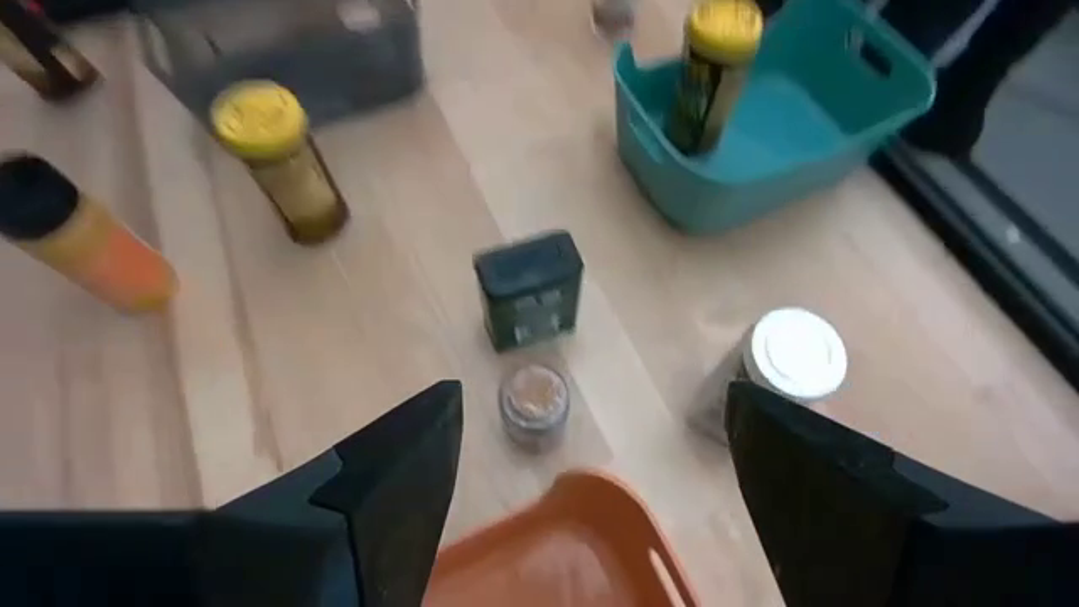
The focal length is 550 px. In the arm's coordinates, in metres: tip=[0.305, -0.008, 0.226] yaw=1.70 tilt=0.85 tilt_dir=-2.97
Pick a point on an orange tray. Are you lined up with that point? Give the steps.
Orange tray: at (579, 553)
Where the gripper would land if lowered vertically: (580, 522)
Error right in the picture ≈ -0.001 m
Error up in the picture ≈ -0.015 m
Picture right, in the arm's axes = (cos(yaw), sin(yaw)) = (cos(1.70), sin(1.70)) = (-0.129, 0.992)
Picture up, in the arm's axes = (-sin(yaw), cos(yaw)) = (-0.992, -0.129)
Move = error right × picture right + error up × picture up = -0.001 × (-0.129, 0.992) + (-0.015) × (-0.992, -0.129) = (0.015, 0.001) m
New position = tip + move = (0.305, -0.008) + (0.015, 0.001) = (0.320, -0.007) m
Length of the move = √(0.015² + 0.001²) = 0.015 m
Lined up (within 0.02 m)? 0.015 < 0.02, so yes
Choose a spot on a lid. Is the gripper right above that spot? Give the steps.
Lid: at (257, 110)
Where the gripper would land if lowered vertically: (580, 522)
Error right in the picture ≈ -0.182 m
Error up in the picture ≈ 0.211 m
Picture right, in the arm's axes = (cos(yaw), sin(yaw)) = (cos(1.70), sin(1.70)) = (-0.129, 0.992)
Picture up, in the arm's axes = (-sin(yaw), cos(yaw)) = (-0.992, -0.129)
Move = error right × picture right + error up × picture up = -0.182 × (-0.129, 0.992) + 0.211 × (-0.992, -0.129) = (-0.186, -0.208) m
New position = tip + move = (0.305, -0.008) + (-0.186, -0.208) = (0.119, -0.216) m
Length of the move = √((-0.186)² + (-0.208)²) = 0.279 m
Lined up (within 0.02 m)? 0.279 ≥ 0.02, so no
